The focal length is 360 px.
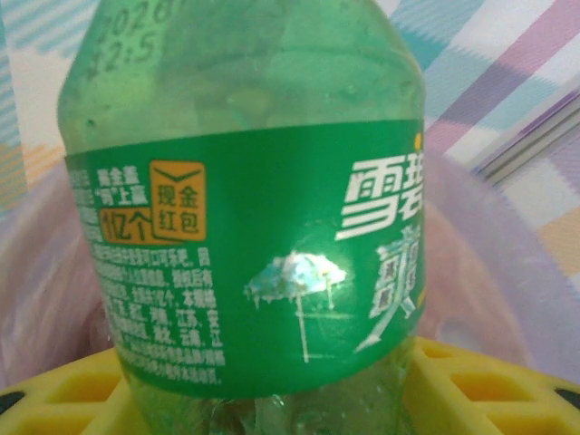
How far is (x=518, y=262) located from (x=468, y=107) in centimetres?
31.3

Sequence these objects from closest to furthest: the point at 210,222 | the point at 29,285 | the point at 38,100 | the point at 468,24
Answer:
the point at 210,222
the point at 29,285
the point at 38,100
the point at 468,24

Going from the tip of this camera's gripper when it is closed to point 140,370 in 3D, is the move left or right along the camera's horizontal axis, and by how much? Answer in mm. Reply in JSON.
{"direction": "left", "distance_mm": 25}

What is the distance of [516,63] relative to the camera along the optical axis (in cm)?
40.7

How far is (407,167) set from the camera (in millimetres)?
60

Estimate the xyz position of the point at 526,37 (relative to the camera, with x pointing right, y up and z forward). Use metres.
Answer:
(0.258, 0.193, 0.375)

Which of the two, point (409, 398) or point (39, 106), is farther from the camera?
point (39, 106)

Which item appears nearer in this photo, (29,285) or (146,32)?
(146,32)

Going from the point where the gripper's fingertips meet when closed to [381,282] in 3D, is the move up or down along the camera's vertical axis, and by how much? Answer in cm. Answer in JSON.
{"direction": "up", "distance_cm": 2.5}

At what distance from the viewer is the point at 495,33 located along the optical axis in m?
0.352

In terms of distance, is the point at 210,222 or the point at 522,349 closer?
the point at 210,222

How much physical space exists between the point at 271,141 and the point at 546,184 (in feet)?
2.290

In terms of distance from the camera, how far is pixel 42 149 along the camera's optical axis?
288 mm

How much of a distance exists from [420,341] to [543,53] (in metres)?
0.475

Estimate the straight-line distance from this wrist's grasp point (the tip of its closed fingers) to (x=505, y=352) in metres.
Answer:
0.167

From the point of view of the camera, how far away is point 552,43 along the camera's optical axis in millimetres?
399

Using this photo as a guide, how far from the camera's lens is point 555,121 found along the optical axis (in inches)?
21.51

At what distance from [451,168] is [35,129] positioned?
0.305 m

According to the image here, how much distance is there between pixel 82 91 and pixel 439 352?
0.086 m

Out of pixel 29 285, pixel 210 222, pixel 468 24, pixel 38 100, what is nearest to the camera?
pixel 210 222

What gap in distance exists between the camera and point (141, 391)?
0.205 feet

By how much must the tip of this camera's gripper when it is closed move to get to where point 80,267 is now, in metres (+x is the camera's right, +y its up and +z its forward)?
(-0.114, 0.008, 0.102)

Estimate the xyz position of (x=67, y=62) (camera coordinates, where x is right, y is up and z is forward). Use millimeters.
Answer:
(-147, 106, 238)

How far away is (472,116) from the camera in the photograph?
477mm

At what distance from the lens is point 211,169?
4.8 centimetres

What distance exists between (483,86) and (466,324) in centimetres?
33.1

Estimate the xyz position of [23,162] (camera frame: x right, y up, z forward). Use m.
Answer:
(-0.217, 0.047, 0.293)
